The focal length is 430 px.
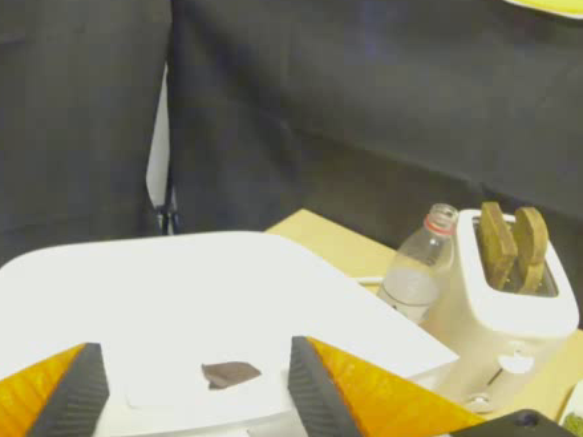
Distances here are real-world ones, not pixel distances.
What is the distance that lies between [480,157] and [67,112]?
55.8cm

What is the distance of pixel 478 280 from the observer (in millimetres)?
343

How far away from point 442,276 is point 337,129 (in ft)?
0.917

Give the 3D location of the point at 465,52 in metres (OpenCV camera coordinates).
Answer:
(0.208, -0.200, 0.419)

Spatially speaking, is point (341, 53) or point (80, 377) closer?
point (80, 377)

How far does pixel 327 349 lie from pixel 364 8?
0.459 m

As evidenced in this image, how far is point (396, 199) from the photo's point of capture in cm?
55.0

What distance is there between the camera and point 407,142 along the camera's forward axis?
1.668ft

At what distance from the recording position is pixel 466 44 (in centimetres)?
41.3

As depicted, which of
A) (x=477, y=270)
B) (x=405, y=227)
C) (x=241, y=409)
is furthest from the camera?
(x=405, y=227)

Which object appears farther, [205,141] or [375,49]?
[205,141]

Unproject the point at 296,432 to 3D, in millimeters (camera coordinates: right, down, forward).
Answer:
(7, 96, 149)

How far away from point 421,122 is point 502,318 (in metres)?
0.283

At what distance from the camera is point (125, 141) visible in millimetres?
619

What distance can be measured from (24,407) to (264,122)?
56.1 cm

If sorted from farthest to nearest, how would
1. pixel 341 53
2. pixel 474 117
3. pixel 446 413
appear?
1. pixel 341 53
2. pixel 474 117
3. pixel 446 413

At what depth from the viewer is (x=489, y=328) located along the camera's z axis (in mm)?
306

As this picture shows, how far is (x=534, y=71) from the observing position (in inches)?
15.21

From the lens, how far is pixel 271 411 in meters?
0.138

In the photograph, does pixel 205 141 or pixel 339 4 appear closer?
pixel 339 4

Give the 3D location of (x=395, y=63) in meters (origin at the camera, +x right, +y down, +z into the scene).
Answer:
(0.132, -0.203, 0.468)

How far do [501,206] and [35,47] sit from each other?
0.646 m

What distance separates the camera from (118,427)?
0.117 m
